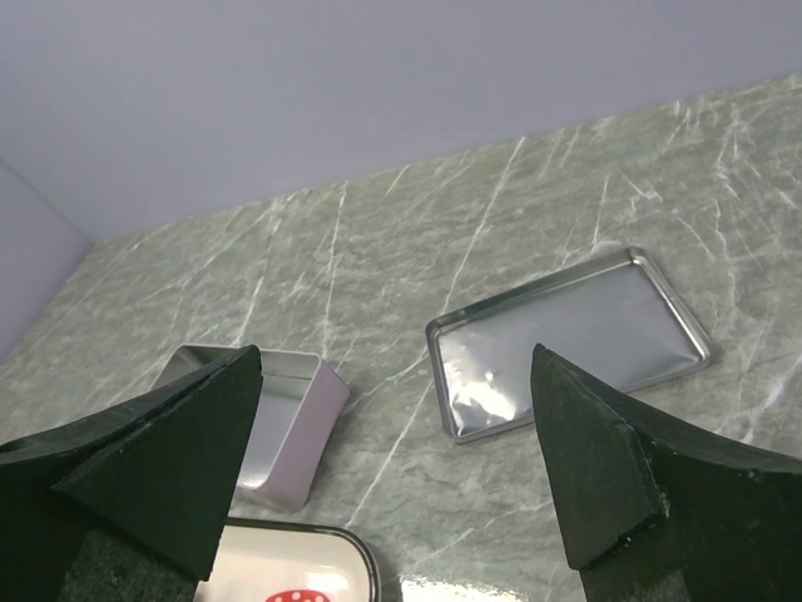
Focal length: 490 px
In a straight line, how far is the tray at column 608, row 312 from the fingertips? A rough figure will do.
284 mm
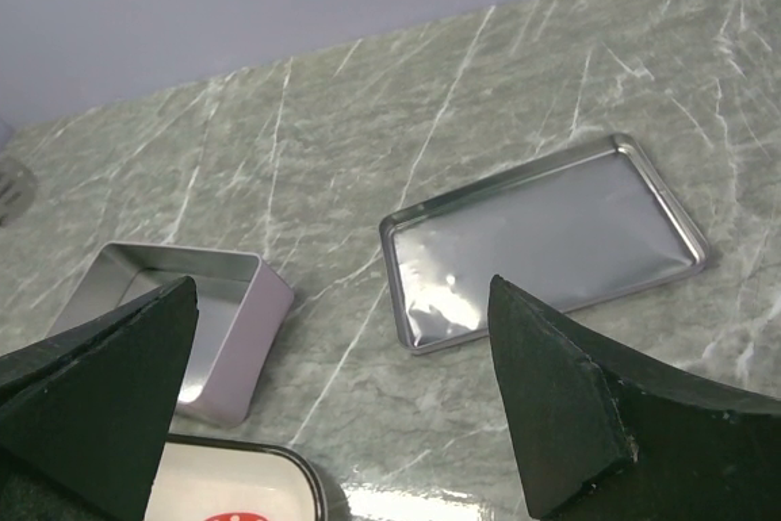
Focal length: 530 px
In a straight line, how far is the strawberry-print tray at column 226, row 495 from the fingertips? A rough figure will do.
256 mm
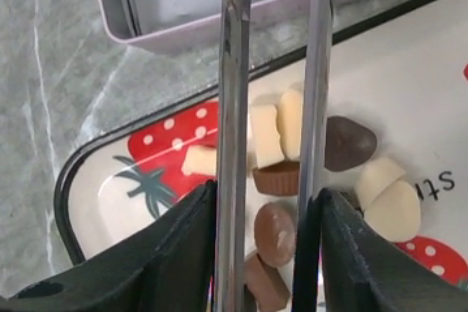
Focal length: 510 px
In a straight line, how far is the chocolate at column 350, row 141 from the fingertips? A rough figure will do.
142 mm
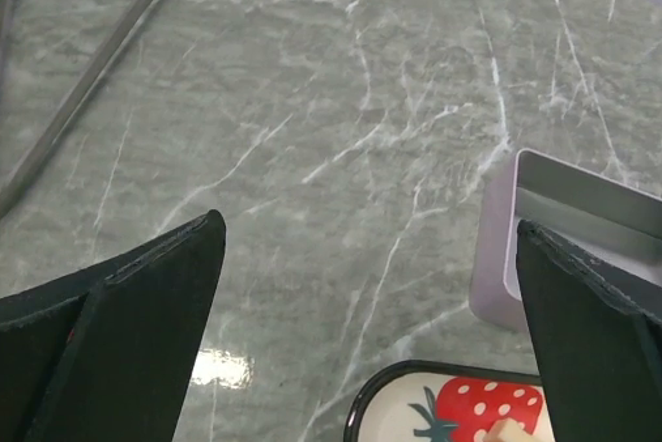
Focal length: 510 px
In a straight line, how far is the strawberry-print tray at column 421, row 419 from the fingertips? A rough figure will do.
205 mm
